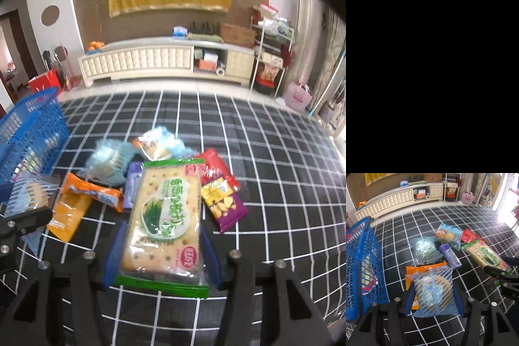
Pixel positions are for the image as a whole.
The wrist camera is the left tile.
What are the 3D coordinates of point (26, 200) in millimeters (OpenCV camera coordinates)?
(-132, 23, 102)

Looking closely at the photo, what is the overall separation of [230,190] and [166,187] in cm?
13.1

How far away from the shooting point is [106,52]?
1104 millimetres

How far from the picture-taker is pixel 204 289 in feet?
0.265

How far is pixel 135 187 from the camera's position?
0.224 m

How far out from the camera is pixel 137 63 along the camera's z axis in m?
1.231

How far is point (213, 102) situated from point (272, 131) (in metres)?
0.167

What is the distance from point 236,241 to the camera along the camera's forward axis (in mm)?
199

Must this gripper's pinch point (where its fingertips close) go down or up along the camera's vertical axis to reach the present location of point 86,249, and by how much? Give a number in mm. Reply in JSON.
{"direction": "down", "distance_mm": 64}

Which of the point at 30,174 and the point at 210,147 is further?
the point at 210,147

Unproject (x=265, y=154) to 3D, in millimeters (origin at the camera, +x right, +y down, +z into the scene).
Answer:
(186, -38, 289)

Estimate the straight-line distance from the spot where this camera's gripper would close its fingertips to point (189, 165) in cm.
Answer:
6.2

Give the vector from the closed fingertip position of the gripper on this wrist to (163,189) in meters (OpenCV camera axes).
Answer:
(0.000, -0.029, 0.008)

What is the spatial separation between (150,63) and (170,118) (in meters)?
1.273

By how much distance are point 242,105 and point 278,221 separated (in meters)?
0.313

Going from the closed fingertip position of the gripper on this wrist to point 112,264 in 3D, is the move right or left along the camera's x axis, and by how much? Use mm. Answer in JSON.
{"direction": "left", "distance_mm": 24}

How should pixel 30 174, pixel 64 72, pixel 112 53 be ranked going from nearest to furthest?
pixel 30 174 < pixel 112 53 < pixel 64 72

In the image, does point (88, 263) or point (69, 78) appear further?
point (69, 78)

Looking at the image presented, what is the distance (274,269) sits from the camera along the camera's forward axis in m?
0.061

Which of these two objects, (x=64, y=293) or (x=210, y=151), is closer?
(x=64, y=293)

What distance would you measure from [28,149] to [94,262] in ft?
0.808

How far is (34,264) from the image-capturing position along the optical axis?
159 mm

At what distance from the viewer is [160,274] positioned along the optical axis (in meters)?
0.087

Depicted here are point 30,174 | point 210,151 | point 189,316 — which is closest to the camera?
point 30,174

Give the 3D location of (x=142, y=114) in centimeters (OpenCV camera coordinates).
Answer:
(-6.8, -13.6, 35.6)

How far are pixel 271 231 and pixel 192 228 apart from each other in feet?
0.586

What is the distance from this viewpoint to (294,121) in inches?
14.57
